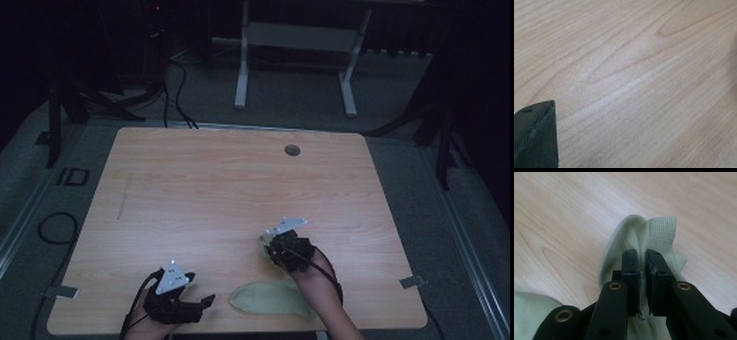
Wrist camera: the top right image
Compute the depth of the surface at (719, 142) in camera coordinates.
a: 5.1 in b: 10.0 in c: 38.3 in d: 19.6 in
a

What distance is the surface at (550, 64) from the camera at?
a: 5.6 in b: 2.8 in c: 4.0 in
a

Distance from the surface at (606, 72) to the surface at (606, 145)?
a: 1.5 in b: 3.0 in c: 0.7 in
a

